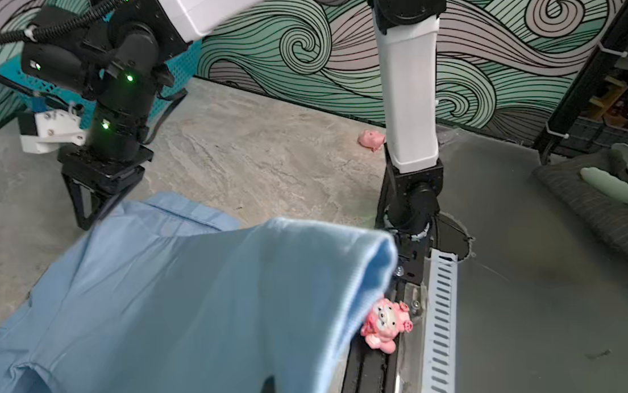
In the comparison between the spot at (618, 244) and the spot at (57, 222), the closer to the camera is the spot at (57, 222).
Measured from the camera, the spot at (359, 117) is 84.0 cm away.
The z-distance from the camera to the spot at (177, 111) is 75.8 cm.
